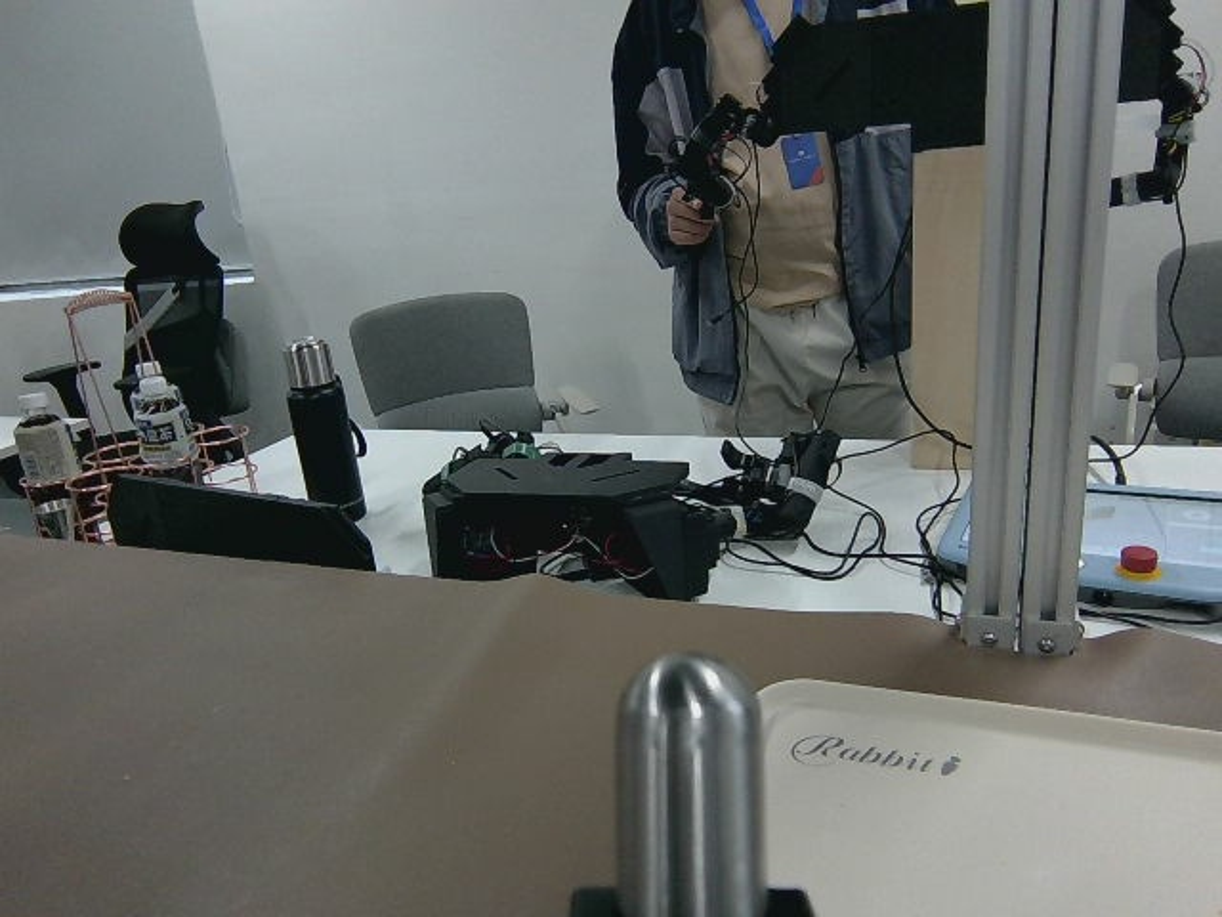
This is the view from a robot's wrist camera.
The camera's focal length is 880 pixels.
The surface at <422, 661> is 0 inches above the table.
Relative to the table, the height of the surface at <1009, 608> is 1 inch.
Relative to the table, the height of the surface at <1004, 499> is 4 inches.
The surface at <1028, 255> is 10 inches above the table.
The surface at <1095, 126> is 12 inches above the table.
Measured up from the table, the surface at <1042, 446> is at 5 inches.
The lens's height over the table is 13 inches.
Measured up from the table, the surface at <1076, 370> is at 7 inches.
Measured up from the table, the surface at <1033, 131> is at 12 inches.
